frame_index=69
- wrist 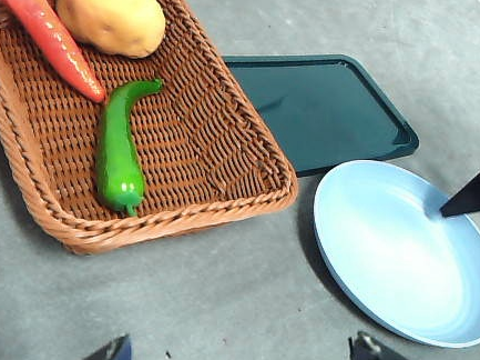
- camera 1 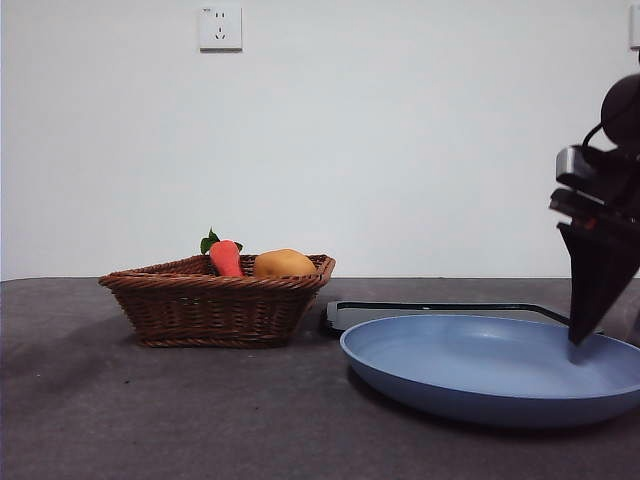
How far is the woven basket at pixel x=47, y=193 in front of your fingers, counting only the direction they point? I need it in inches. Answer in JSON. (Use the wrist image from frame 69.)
{"estimate_in": 6.7}
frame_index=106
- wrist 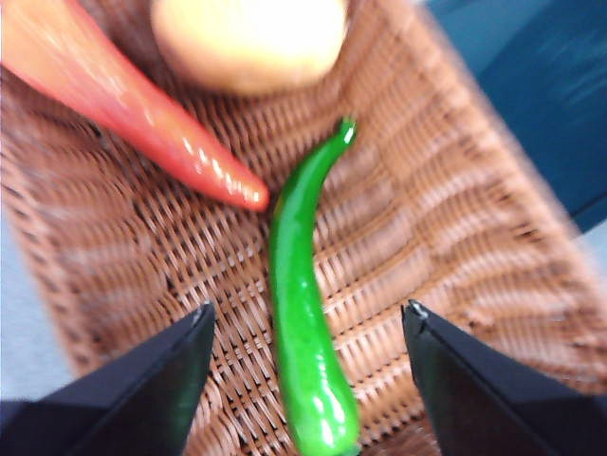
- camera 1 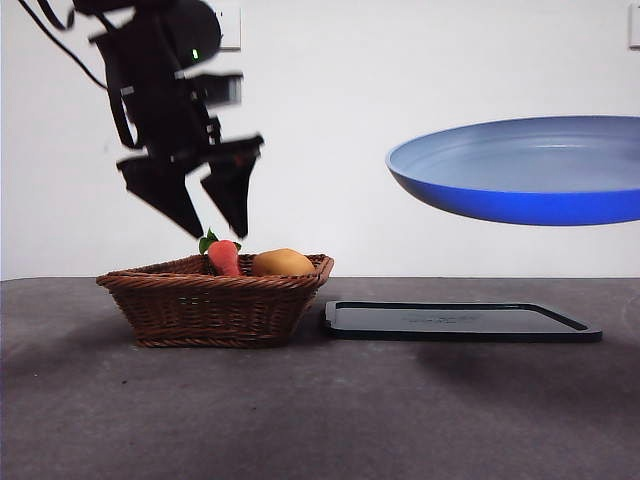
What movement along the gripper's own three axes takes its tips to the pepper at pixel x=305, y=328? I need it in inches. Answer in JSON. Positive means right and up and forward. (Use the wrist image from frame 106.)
{"right_in": -0.1, "up_in": -1.6, "forward_in": 2.2}
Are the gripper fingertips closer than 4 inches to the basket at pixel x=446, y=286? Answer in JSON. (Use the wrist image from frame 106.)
{"estimate": false}
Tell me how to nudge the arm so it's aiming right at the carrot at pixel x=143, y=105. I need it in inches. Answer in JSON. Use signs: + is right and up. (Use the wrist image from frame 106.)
{"right_in": -3.1, "up_in": 2.2}
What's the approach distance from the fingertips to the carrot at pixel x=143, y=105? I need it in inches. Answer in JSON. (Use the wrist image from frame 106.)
{"estimate_in": 3.7}
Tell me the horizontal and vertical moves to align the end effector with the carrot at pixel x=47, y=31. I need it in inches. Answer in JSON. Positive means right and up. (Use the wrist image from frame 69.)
{"right_in": -6.0, "up_in": 3.6}
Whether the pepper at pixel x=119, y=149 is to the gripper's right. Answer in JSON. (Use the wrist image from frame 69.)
{"estimate": false}
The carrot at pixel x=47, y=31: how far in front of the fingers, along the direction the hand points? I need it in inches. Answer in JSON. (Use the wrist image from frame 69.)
{"estimate_in": 12.2}
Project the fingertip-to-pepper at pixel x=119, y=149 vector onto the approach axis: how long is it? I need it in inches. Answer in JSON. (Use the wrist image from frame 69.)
{"estimate_in": 9.9}
